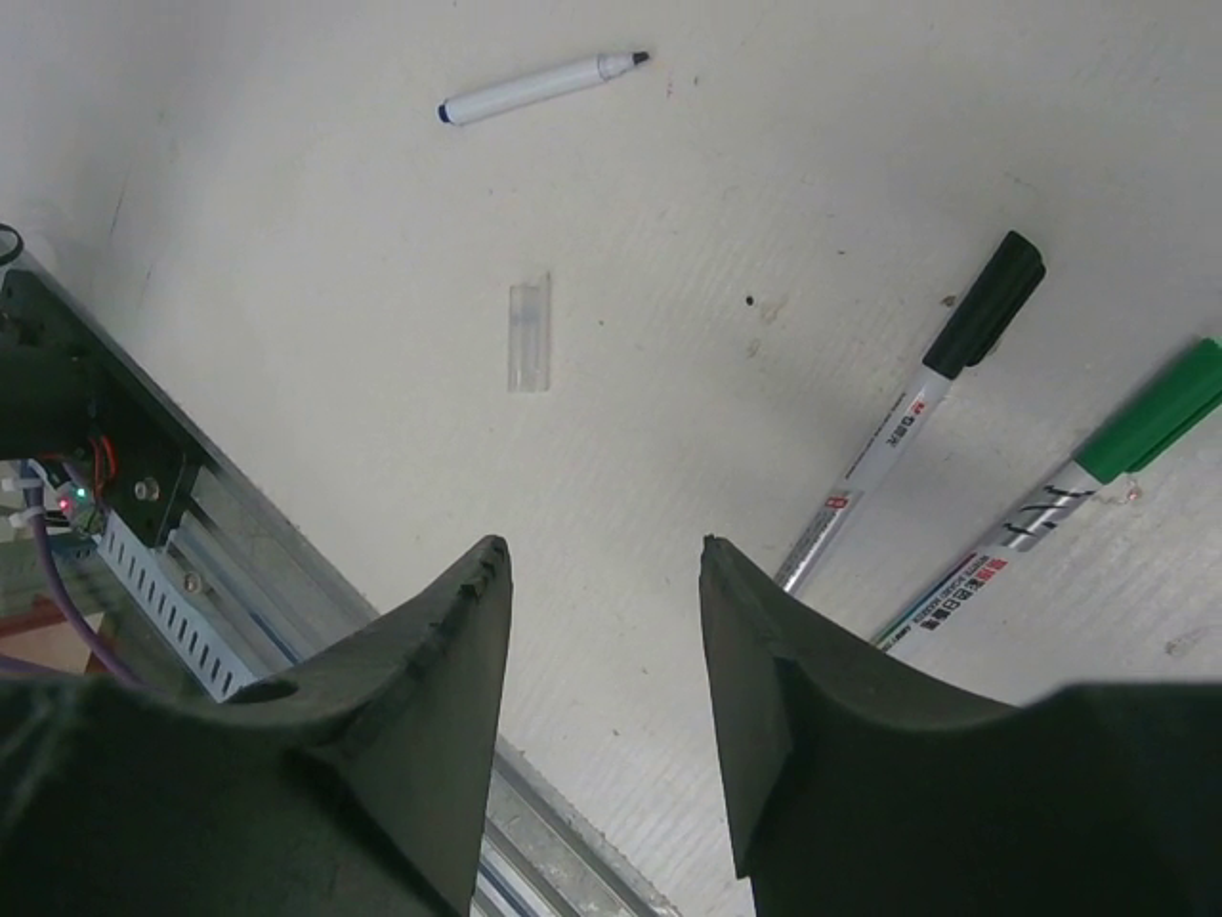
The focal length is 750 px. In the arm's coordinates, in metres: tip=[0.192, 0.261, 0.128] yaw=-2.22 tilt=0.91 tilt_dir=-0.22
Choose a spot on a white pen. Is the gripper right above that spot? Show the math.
White pen: pixel (545, 86)
Going straight down, the gripper lands at: (767, 493)
Gap right in the picture ≈ -0.082 m
Gap up in the picture ≈ 0.143 m
Picture right, in the arm's axes = (cos(yaw), sin(yaw)) = (cos(-2.22), sin(-2.22)) = (-0.605, -0.797)
Picture up, in the arm's axes = (-sin(yaw), cos(yaw)) = (0.797, -0.605)
Move = gap right * picture right + gap up * picture up = -0.082 * (-0.605, -0.797) + 0.143 * (0.797, -0.605) = (0.164, -0.021) m
Target = tip + move = (0.192, 0.261) + (0.164, -0.021) = (0.356, 0.240) m
Distance to move = sqrt(0.164^2 + (-0.021)^2) = 0.165 m
Lined up (within 0.02 m)? 0.165 >= 0.02, so no
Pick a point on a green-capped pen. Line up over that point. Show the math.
Green-capped pen: pixel (1070, 505)
Going straight down, the gripper lands at: (767, 493)
Gap right in the picture ≈ 0.086 m
Gap up in the picture ≈ 0.004 m
Picture right, in the arm's axes = (cos(yaw), sin(yaw)) = (cos(-2.22), sin(-2.22)) = (-0.605, -0.797)
Picture up, in the arm's axes = (-sin(yaw), cos(yaw)) = (0.797, -0.605)
Move = gap right * picture right + gap up * picture up = 0.086 * (-0.605, -0.797) + 0.004 * (0.797, -0.605) = (-0.049, -0.071) m
Target = tip + move = (0.192, 0.261) + (-0.049, -0.071) = (0.143, 0.190) m
Distance to move = sqrt((-0.049)^2 + (-0.071)^2) = 0.086 m
Already lined up (within 0.02 m)? 0.086 >= 0.02, so no
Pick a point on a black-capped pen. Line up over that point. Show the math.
Black-capped pen: pixel (984, 308)
Going straight down, the gripper lands at: (767, 493)
Gap right in the picture ≈ 0.063 m
Gap up in the picture ≈ 0.057 m
Picture right, in the arm's axes = (cos(yaw), sin(yaw)) = (cos(-2.22), sin(-2.22)) = (-0.605, -0.797)
Picture up, in the arm's axes = (-sin(yaw), cos(yaw)) = (0.797, -0.605)
Move = gap right * picture right + gap up * picture up = 0.063 * (-0.605, -0.797) + 0.057 * (0.797, -0.605) = (0.007, -0.085) m
Target = tip + move = (0.192, 0.261) + (0.007, -0.085) = (0.199, 0.176) m
Distance to move = sqrt(0.007^2 + (-0.085)^2) = 0.085 m
Already lined up (within 0.02 m)? 0.085 >= 0.02, so no
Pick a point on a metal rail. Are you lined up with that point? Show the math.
Metal rail: pixel (174, 554)
Going straight down, the gripper lands at: (767, 493)
Gap right in the picture ≈ -0.331 m
Gap up in the picture ≈ -0.054 m
Picture right, in the arm's axes = (cos(yaw), sin(yaw)) = (cos(-2.22), sin(-2.22)) = (-0.605, -0.797)
Picture up, in the arm's axes = (-sin(yaw), cos(yaw)) = (0.797, -0.605)
Move = gap right * picture right + gap up * picture up = -0.331 * (-0.605, -0.797) + (-0.054) * (0.797, -0.605) = (0.157, 0.296) m
Target = tip + move = (0.192, 0.261) + (0.157, 0.296) = (0.349, 0.557) m
Distance to move = sqrt(0.157^2 + 0.296^2) = 0.335 m
Lined up (within 0.02 m)? 0.335 >= 0.02, so no
